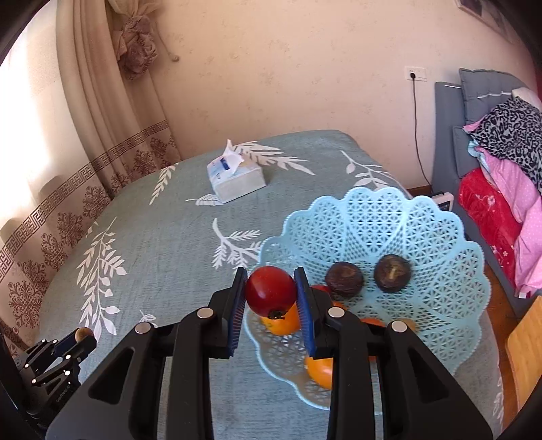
Prompt: will need to grip the red tomato at <270, 292>, how wide is it
In centimetres, please. No need to be exact.
Response: approximately 3 cm

Prompt: For this photo, is the red tomato at <270, 292> or the blue basket closer to the camera?
Response: the red tomato

